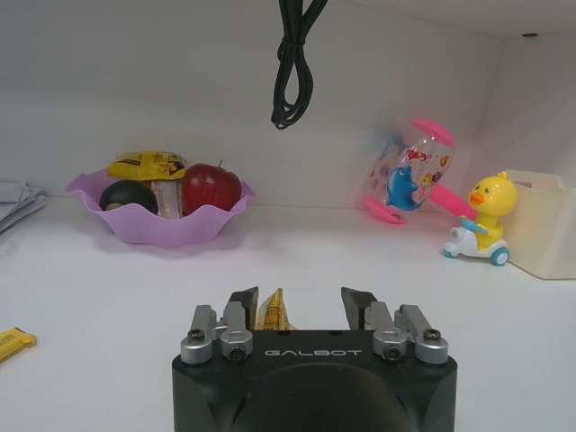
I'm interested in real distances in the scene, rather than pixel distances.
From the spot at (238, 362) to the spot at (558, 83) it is 0.63 m.
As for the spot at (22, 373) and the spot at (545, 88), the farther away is the spot at (545, 88).
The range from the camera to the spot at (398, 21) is 0.54 m.
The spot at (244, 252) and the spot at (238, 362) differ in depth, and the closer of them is the spot at (238, 362).
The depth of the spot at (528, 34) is 0.56 m.
